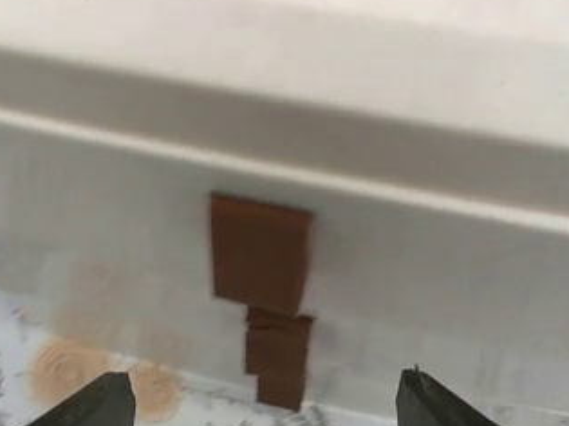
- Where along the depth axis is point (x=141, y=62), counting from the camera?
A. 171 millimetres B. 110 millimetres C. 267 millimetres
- B.
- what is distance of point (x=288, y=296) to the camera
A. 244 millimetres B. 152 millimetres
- B.
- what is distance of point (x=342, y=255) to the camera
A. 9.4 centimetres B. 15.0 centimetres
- B.
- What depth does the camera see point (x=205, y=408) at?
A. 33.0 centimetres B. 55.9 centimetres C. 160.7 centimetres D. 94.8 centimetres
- A.
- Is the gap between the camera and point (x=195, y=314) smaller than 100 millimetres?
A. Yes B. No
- B.
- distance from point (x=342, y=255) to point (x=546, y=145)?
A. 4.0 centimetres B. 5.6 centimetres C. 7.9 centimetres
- B.
